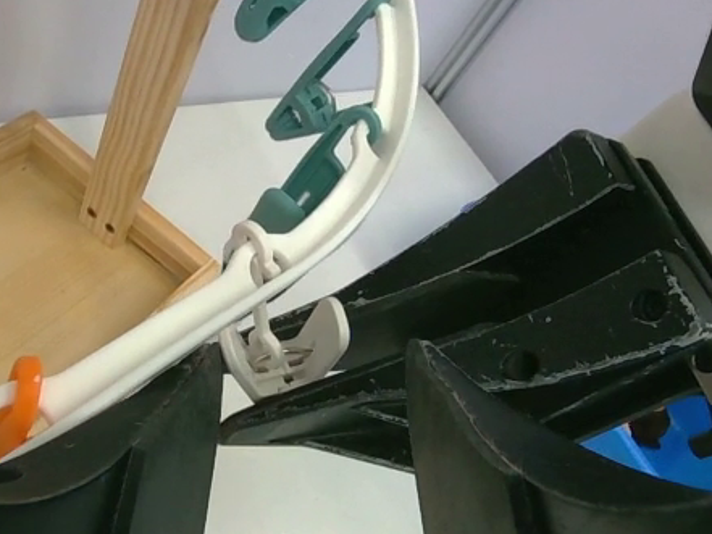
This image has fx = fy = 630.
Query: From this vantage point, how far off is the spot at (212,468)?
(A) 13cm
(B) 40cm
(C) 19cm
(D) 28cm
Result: (A) 13cm
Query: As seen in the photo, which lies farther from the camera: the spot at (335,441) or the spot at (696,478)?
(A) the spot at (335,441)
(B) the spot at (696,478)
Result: (B) the spot at (696,478)
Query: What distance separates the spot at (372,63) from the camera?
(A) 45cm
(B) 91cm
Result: (B) 91cm
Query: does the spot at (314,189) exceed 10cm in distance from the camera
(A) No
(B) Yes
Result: (B) Yes
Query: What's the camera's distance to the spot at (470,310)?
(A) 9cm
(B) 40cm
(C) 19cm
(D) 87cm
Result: (C) 19cm
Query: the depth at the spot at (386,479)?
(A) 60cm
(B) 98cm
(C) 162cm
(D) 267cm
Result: (A) 60cm
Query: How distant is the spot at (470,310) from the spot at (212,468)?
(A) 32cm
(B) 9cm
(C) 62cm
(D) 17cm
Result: (B) 9cm
